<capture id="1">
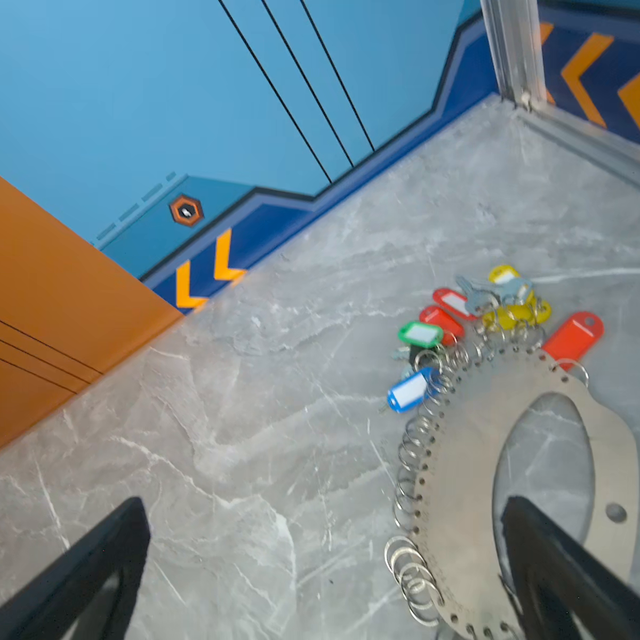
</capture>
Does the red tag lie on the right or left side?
right
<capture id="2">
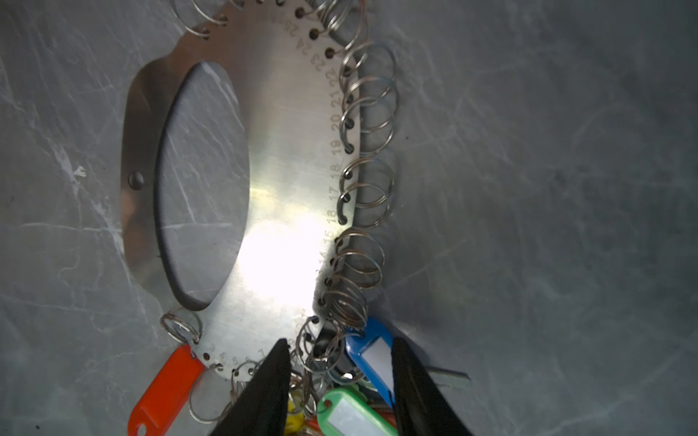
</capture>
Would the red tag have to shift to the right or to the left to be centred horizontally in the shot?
right
